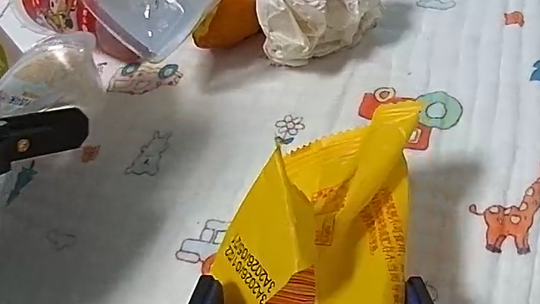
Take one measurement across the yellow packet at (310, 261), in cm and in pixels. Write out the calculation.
Actual size ≈ 5.1 cm
Edge pixels: (213, 262), (404, 261)
Apparent size = sqrt((404 - 213)^2 + (262 - 261)^2) = 191 px
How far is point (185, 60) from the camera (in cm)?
25.4
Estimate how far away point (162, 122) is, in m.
0.225
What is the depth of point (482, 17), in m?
0.217
